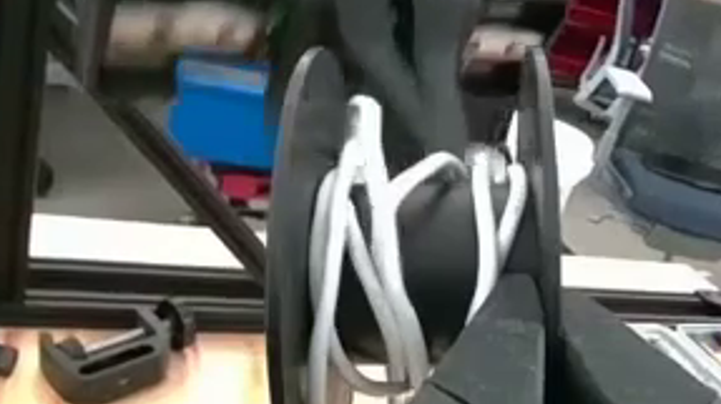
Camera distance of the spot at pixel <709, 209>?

83.1 inches

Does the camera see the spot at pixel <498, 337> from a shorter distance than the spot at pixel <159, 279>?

yep

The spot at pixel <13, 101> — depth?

21.9 inches

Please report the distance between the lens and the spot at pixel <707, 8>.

101.4 inches

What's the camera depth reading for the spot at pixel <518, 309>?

3.7 inches

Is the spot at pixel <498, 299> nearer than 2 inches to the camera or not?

nope

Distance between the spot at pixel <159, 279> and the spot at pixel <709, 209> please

71.1 inches

